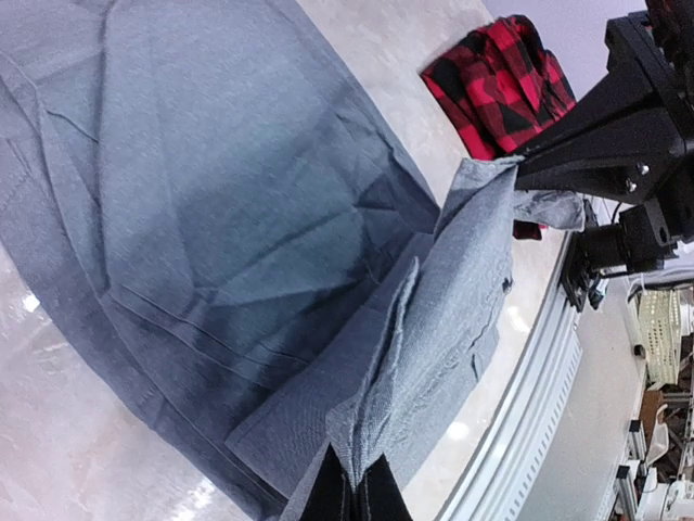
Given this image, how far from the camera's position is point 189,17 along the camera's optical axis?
7.80 inches

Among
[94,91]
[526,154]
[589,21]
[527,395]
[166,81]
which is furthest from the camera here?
[589,21]

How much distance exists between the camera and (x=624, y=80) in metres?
0.114

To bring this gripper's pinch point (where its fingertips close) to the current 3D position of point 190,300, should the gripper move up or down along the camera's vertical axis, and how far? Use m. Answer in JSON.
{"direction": "up", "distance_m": 0.032}

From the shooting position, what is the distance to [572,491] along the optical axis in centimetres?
41.3

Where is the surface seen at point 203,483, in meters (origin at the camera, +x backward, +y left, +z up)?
(-0.169, 0.076, -0.117)

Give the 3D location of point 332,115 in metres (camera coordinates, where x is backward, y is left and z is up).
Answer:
(-0.250, 0.011, 0.100)

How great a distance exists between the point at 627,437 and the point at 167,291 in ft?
2.889

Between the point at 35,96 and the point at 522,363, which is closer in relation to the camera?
the point at 35,96

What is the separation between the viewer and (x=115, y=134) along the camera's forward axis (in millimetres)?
165

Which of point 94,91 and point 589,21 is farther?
point 589,21

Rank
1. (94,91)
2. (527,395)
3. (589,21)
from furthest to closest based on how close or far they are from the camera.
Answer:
1. (589,21)
2. (527,395)
3. (94,91)

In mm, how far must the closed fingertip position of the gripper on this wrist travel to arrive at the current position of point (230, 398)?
109

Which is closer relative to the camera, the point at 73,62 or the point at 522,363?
the point at 73,62

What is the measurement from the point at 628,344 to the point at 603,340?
198 mm

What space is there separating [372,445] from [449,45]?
0.419 metres

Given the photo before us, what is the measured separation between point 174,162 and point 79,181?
0.052 metres

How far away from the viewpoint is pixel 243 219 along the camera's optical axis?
0.196m

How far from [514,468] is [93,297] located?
1.286 feet

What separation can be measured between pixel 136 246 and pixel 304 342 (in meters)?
0.103

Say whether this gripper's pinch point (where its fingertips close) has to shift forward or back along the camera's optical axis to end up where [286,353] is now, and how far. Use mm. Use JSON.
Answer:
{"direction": "forward", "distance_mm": 107}

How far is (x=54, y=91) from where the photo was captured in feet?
0.484

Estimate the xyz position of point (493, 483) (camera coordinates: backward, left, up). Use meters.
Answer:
(-0.306, -0.139, -0.212)

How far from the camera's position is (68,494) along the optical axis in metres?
0.127

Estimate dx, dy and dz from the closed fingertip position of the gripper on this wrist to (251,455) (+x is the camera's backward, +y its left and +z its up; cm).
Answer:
(-7.1, 4.8, -4.3)

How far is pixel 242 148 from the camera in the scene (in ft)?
0.672

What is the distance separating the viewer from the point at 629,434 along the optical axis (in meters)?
0.603
